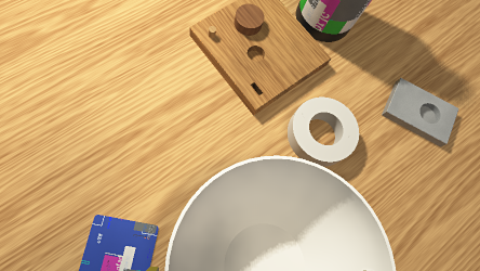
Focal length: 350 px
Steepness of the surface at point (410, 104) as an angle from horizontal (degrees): 0°
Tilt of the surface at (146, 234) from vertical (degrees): 90°
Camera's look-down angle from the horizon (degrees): 70°
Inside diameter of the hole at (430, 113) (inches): 0.9in
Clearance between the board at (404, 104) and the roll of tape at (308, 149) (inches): 1.5in
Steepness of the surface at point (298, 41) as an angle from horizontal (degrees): 0°
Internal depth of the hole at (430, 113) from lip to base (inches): 0.3in
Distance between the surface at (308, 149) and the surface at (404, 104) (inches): 4.6in
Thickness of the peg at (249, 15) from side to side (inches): 1.1in
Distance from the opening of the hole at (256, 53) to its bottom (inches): 0.4in
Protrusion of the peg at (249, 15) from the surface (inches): 0.5in
